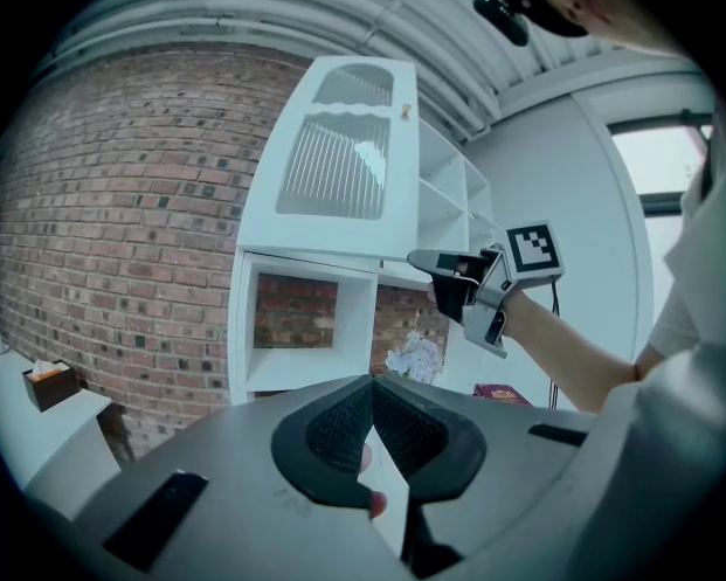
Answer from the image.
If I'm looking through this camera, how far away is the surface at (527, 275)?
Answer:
Around 14.6cm
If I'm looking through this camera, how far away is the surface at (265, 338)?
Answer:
Around 55.1cm
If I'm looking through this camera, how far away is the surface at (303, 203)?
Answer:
Around 30.6cm
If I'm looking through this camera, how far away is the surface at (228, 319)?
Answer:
Around 26.1cm
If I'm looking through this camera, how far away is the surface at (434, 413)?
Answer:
Around 6.3cm
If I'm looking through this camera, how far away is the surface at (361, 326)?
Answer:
Around 42.0cm
